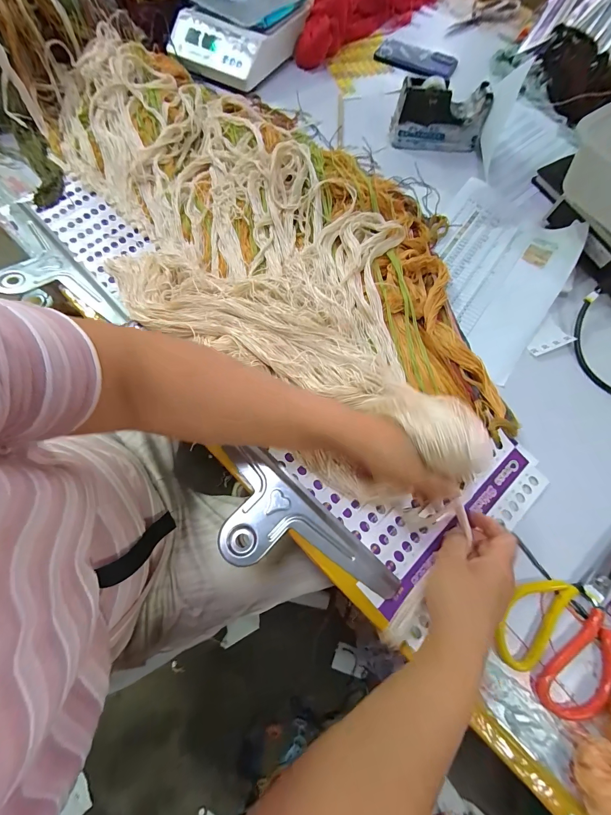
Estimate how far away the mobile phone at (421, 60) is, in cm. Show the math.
Edge pixels: (376, 49), (454, 71)
True span across the view ~ 16.9 cm
Apparent span = sqrt((454 - 376)**2 + (71 - 49)**2) = 81 px
Focal length ~ 320 px
Distance = focal length * true span / apparent span = 320 * 16.9 / 81 = 66.8 cm
